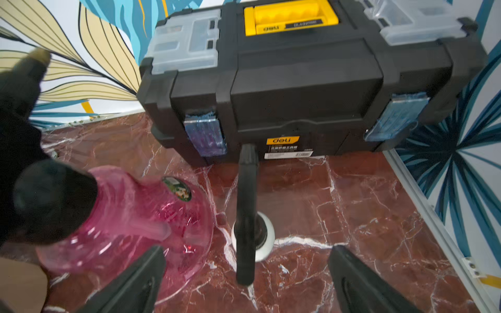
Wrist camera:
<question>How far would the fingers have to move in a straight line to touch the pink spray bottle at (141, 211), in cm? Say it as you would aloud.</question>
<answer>Eleven centimetres.</answer>
